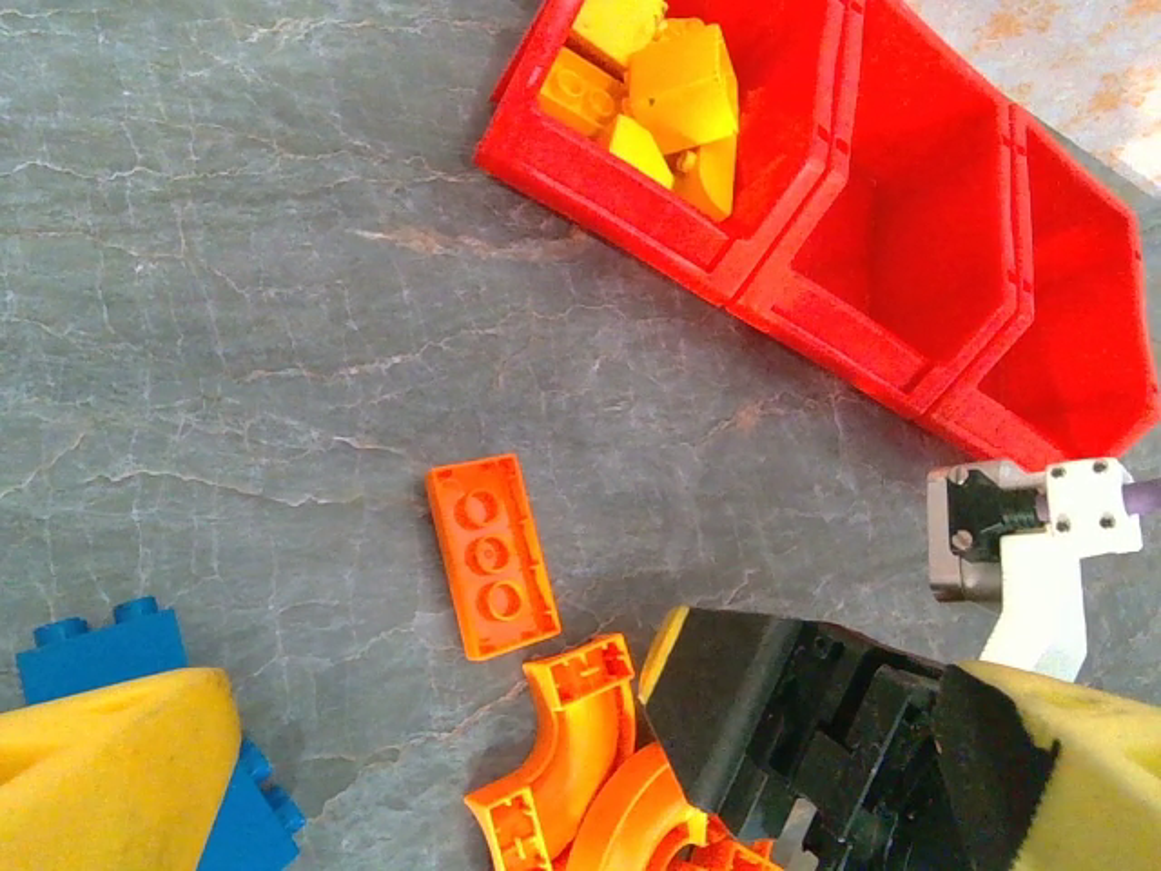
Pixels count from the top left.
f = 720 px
Query: How wide does the orange block at (481, 512) measure (centimetres)? Reply in plain English.
Result: That'd be about 3.3 cm.
Query: The orange block at (481, 512), length end to end (centimetres)? Reply in plain English.
Result: close to 6.4 cm
Query: what is distance of the yellow lego at (682, 82) to the camera
Give it in centimetres. Reply in plain English.
Result: That's 28.9 cm.
Query: Report the depth value at the yellow brick at (626, 140). Give it in centimetres. Reply in plain English.
Result: The camera is 29.1 cm from the yellow brick at (626, 140).
